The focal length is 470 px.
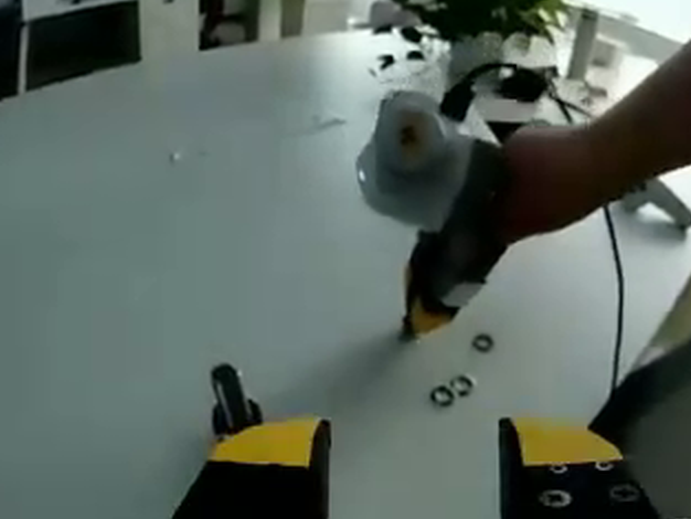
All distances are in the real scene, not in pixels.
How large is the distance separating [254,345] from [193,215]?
213mm

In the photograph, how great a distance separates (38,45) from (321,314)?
5.20 meters

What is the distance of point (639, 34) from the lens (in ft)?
6.93

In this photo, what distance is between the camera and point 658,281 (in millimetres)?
456

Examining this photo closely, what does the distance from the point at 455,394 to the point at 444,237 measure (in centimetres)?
13.4

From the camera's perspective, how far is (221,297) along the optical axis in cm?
42.5

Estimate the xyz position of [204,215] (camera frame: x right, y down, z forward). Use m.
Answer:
(-0.165, -0.048, 0.526)

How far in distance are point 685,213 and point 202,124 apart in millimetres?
766

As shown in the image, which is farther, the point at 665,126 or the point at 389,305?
the point at 389,305

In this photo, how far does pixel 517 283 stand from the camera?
45.2 centimetres

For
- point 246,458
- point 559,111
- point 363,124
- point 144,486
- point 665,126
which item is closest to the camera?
point 246,458

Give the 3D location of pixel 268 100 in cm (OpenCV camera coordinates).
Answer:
(-14.9, -29.2, 83.1)

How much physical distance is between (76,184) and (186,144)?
0.602 feet

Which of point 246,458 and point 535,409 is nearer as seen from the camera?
point 246,458

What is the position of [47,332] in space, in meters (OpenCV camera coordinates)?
(-0.279, 0.073, 0.369)

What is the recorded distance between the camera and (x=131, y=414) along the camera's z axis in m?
0.32

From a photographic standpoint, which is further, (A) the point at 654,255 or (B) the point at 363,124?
(B) the point at 363,124

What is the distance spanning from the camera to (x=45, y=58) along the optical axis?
3.77m

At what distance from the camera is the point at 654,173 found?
0.22m

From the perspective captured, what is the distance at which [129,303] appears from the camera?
408 mm

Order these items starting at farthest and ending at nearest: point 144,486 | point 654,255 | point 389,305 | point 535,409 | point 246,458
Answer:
point 654,255 > point 389,305 > point 535,409 > point 144,486 > point 246,458

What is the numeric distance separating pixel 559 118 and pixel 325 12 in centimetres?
273.5

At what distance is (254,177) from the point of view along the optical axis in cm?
60.0
